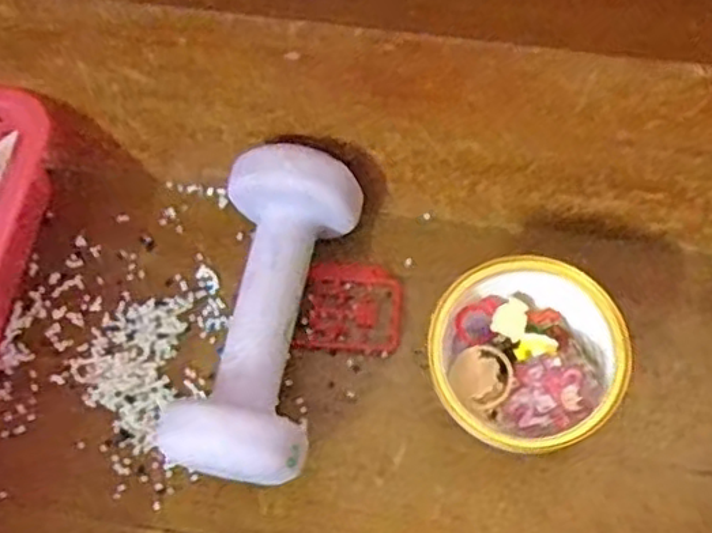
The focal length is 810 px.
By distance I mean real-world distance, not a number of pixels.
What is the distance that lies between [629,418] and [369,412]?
0.472 ft

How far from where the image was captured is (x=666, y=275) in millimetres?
469

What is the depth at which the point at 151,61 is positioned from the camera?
1.425ft

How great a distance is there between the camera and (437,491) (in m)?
0.441

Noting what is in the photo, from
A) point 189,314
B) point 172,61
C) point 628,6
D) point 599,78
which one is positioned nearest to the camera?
point 628,6

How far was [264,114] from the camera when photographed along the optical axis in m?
0.456

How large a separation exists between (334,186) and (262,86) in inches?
2.58

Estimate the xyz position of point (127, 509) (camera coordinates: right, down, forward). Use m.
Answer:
(-0.125, 0.133, 0.451)

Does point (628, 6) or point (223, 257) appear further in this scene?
point (223, 257)

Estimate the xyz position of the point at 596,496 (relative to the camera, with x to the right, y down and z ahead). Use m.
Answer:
(0.129, 0.124, 0.433)

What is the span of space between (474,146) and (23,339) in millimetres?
287

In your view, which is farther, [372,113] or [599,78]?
[372,113]

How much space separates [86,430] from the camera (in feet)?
1.532

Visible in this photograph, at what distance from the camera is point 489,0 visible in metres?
0.358

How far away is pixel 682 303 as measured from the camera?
1.517 ft

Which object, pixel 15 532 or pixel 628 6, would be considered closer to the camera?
pixel 628 6

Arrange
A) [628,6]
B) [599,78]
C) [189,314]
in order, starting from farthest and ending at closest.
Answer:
[189,314] → [599,78] → [628,6]

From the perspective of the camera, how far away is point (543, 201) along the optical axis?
465 millimetres

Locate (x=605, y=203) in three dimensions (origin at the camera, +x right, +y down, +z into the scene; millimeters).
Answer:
(141, -36, 455)

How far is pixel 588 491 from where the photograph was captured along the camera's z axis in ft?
1.426

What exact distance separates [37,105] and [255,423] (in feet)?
0.733

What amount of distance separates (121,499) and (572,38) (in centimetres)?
33.6

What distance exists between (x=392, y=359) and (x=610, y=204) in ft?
0.498
